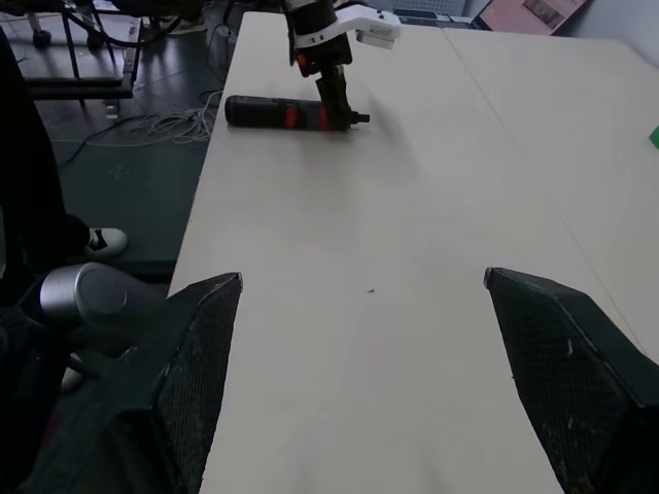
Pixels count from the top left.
Between pixel column 155, row 468 and pixel column 368, row 144, the one closer to the camera is pixel column 155, row 468.
Pixel column 423, row 178 lies at roughly 0.448 meters from the camera.
From the viewpoint of this photo, pixel column 563, row 432 is 0.071 meters away.
Looking through the camera, pixel column 607, row 387 is about 0.061 meters away.
The camera is separated from pixel column 145, row 361 by 0.062 meters.
